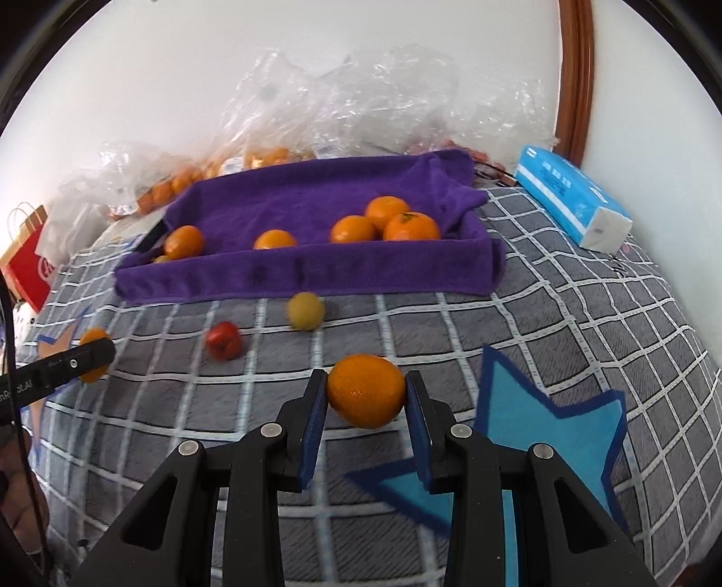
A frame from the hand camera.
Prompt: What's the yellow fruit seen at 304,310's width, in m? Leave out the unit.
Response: 0.024

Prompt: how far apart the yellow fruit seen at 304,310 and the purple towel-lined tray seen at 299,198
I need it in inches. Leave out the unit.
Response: 7.6

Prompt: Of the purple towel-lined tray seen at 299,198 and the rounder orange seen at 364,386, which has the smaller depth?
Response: rounder orange

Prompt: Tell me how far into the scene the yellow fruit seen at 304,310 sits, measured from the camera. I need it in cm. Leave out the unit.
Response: 16.6

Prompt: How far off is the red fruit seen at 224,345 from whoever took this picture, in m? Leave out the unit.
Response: 0.153

